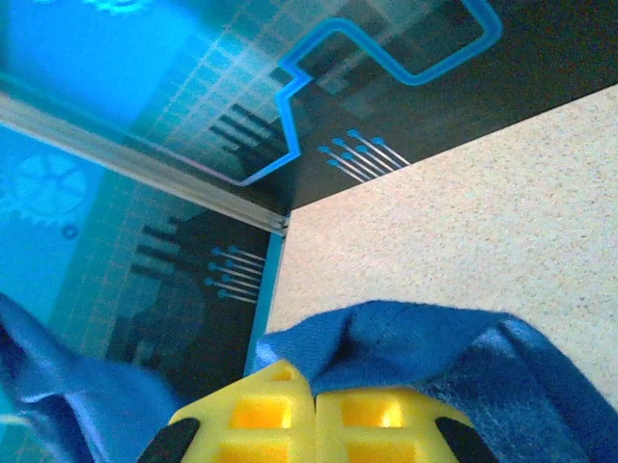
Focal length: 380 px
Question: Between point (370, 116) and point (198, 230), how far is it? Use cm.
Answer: 49.2 cm

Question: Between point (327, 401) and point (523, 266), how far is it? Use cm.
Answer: 46.1 cm

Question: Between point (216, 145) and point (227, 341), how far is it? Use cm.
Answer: 44.4 cm

